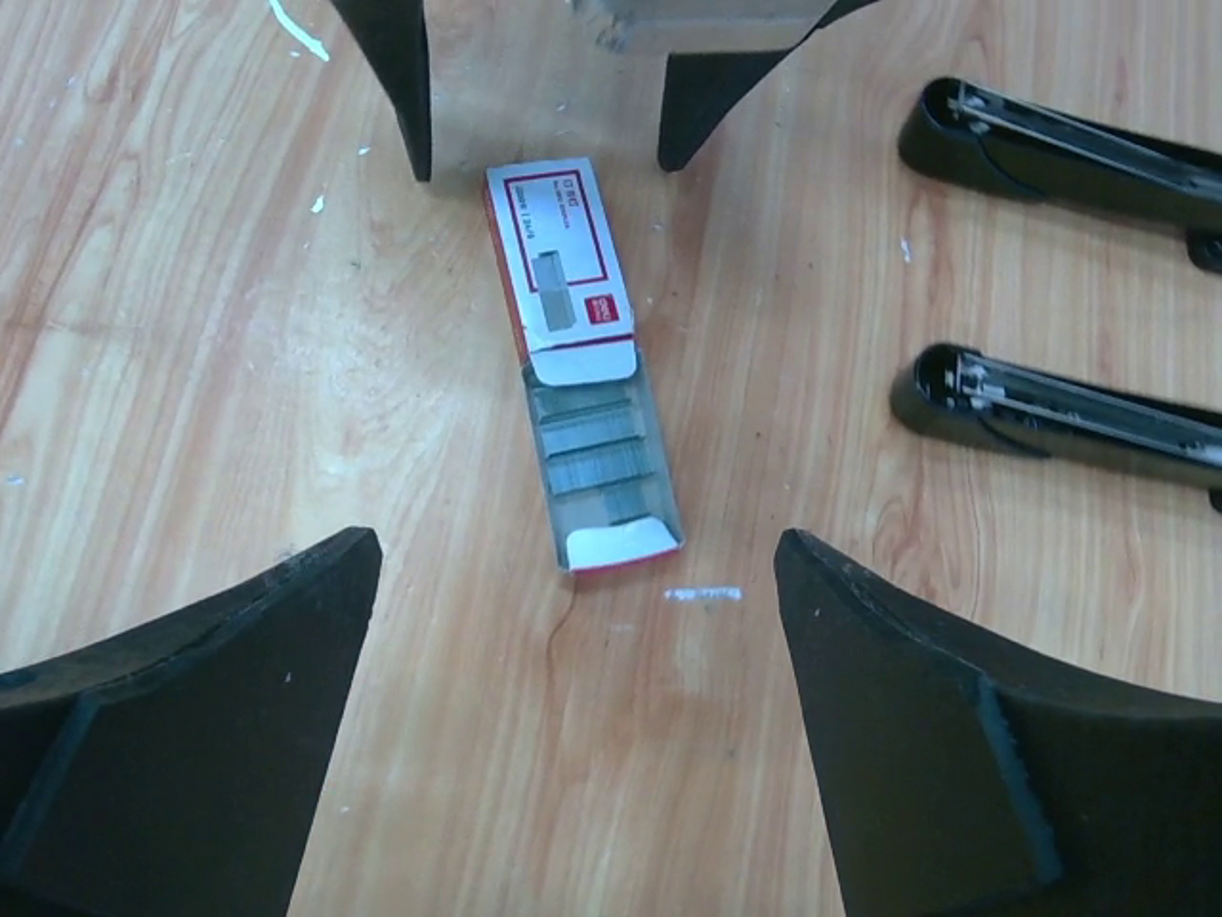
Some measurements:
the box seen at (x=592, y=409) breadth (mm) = 39
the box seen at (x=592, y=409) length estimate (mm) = 140
